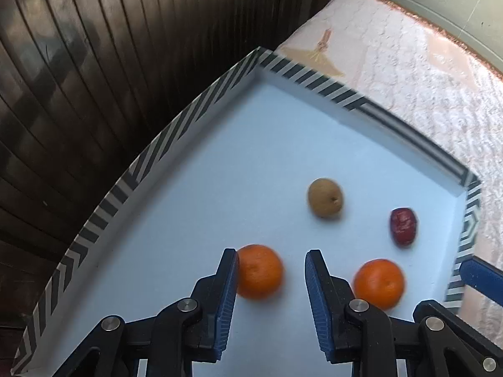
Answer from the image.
Calculate the distance from the brown round fruit @ (326, 198) to the red date @ (402, 219).
Answer:
0.059 meters
Looking at the picture, what's the actual width of the brown round fruit @ (326, 198)?
Answer:
0.023 meters
